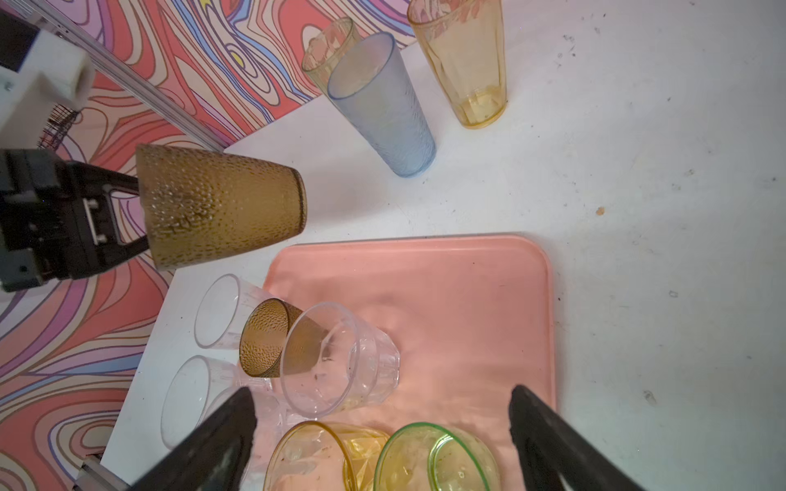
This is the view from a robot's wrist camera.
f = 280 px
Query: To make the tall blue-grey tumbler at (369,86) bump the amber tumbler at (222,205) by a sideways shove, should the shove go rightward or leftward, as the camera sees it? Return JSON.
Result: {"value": "leftward"}
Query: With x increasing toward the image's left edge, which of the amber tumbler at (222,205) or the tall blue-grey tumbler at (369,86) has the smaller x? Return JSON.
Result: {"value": "the tall blue-grey tumbler"}
